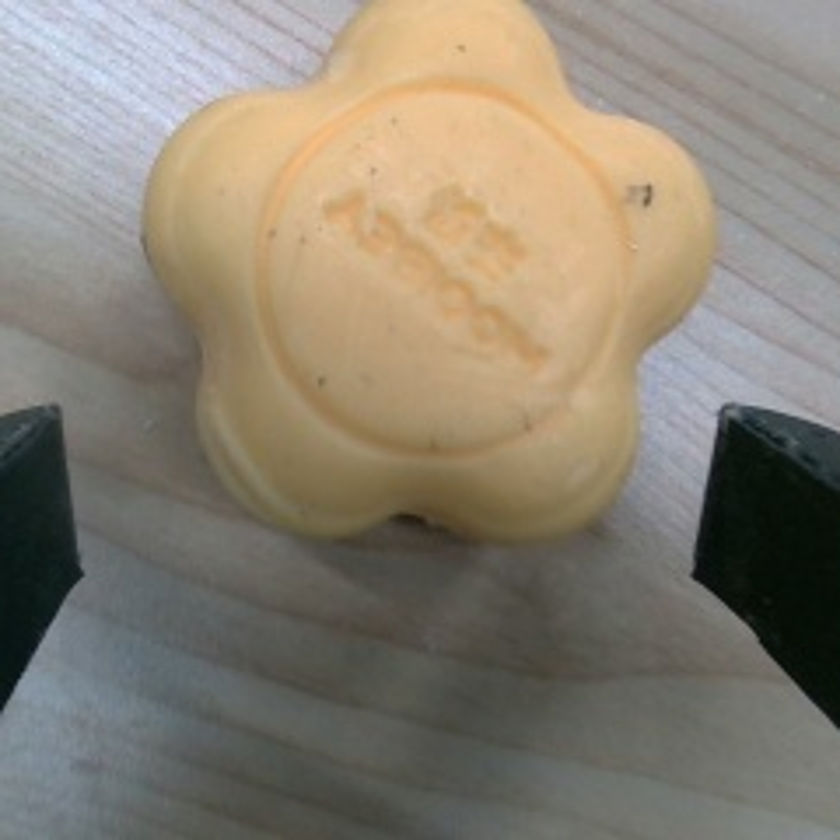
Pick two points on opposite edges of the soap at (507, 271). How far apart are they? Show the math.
Real size ~ 5.5 cm
Opposite edges: (155, 271), (708, 271)
Apparent size = 708 - 155 = 553 px
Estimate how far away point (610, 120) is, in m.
0.07
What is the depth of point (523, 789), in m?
0.12
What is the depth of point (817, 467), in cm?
7.4
